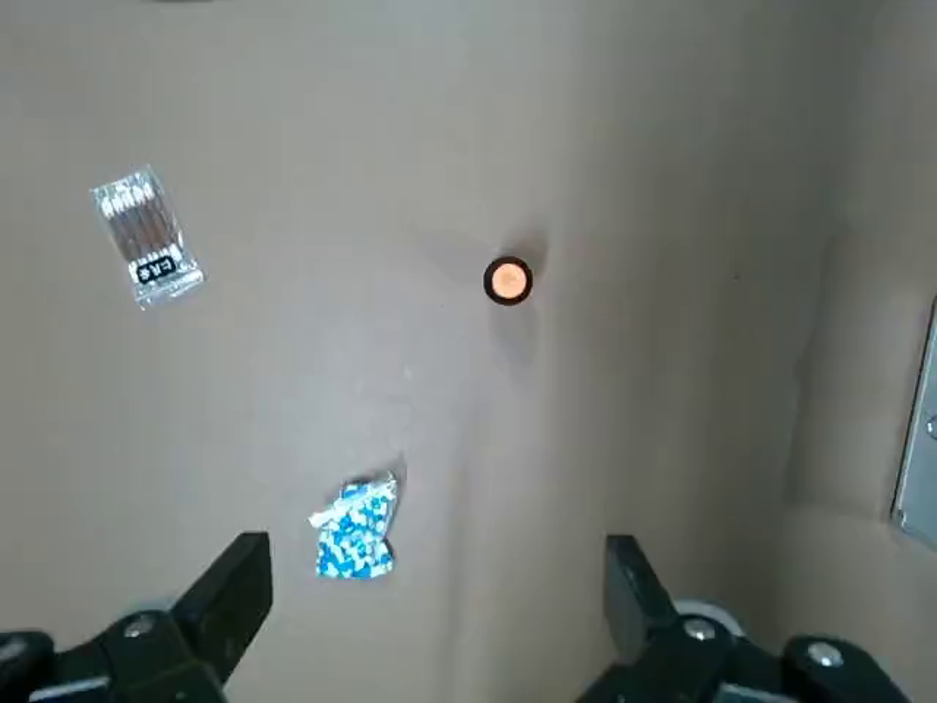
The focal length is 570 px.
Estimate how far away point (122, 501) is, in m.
0.626
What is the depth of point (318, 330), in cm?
59.6
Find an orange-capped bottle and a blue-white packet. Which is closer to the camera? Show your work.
Orange-capped bottle: pixel (508, 280), depth ≈ 49.2 cm
Blue-white packet: pixel (355, 527), depth ≈ 60.7 cm
Comparison: 49.2 < 60.7
Closer: orange-capped bottle
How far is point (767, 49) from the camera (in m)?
0.548
